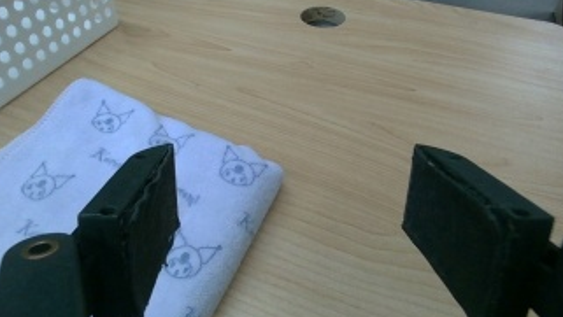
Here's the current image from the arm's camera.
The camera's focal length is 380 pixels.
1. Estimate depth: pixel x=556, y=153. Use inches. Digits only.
11.1
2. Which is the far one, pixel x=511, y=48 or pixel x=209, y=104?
pixel x=511, y=48
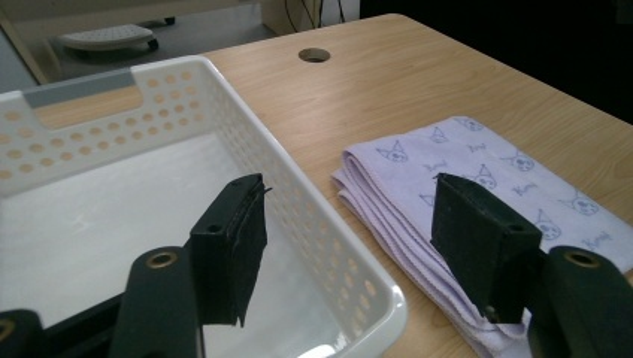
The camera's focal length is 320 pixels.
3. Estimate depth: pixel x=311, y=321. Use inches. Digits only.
8.4
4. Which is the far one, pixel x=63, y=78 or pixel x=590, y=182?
pixel x=63, y=78
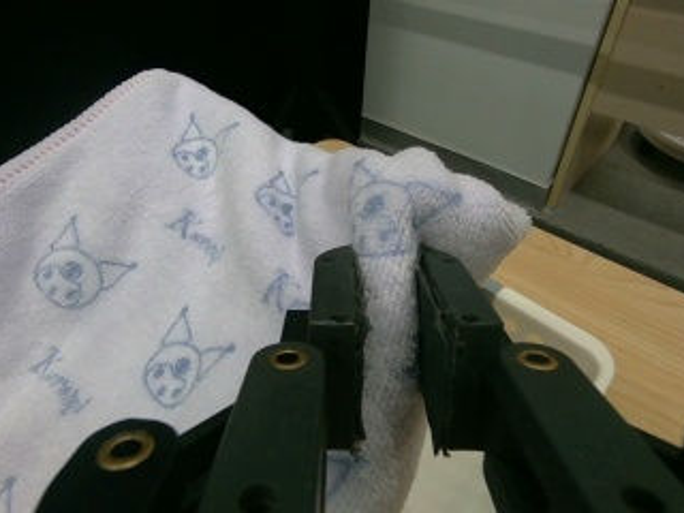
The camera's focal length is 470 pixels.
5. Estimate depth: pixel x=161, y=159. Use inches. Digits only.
6.5
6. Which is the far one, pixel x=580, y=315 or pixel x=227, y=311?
pixel x=580, y=315
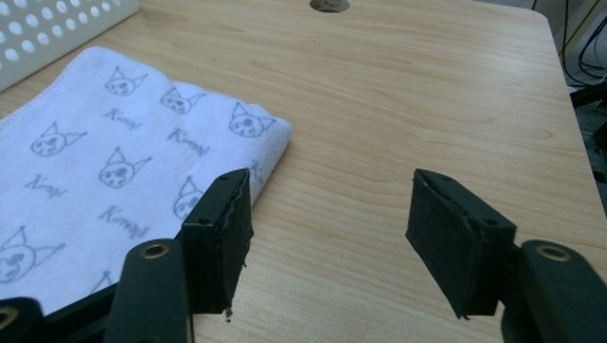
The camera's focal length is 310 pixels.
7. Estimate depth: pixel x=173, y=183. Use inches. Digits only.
6.6
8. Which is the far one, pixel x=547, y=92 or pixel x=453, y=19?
pixel x=453, y=19
